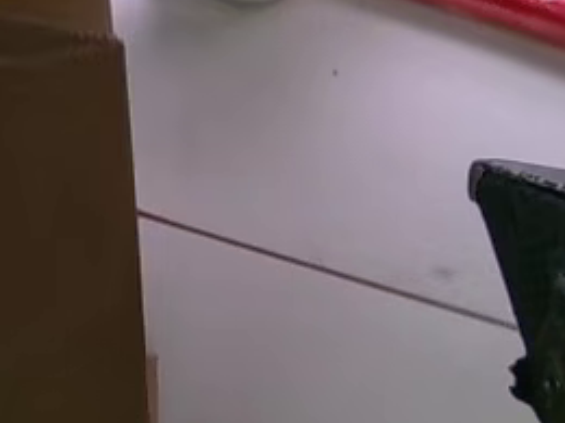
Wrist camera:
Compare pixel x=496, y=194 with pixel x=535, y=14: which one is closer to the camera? Pixel x=496, y=194
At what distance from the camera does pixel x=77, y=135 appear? 17.7 cm
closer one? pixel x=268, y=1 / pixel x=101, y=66 Pixel x=101, y=66
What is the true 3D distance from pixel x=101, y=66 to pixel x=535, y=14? 33.7 cm
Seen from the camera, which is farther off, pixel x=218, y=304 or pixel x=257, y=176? Pixel x=257, y=176
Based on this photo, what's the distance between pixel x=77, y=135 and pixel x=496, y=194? 9.9 cm
